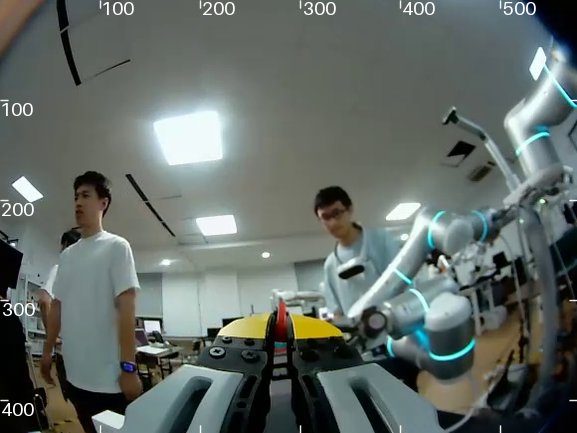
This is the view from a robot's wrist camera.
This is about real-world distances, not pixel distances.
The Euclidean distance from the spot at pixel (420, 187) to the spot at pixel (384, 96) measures 7.3ft.
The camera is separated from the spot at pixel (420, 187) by 10.5ft.
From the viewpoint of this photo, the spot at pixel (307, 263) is 15.8ft away.
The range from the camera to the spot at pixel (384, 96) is 5.2ft.
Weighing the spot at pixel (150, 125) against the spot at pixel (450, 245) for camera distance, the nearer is the spot at pixel (450, 245).
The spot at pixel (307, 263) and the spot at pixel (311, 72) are 13.6ft apart.
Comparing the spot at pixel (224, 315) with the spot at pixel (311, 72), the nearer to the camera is the spot at pixel (311, 72).
